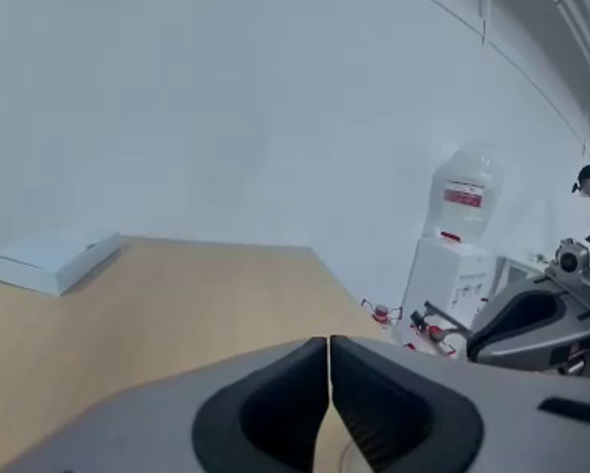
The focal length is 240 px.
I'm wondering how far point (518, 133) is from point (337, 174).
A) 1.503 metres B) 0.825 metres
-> A) 1.503 metres
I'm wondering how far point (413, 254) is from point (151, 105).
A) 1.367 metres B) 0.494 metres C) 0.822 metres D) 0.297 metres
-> A) 1.367 metres
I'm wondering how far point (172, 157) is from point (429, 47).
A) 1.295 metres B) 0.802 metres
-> A) 1.295 metres
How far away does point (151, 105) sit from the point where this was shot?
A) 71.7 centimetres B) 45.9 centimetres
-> A) 71.7 centimetres
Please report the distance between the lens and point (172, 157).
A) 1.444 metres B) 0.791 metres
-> B) 0.791 metres
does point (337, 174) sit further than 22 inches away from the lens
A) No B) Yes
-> B) Yes
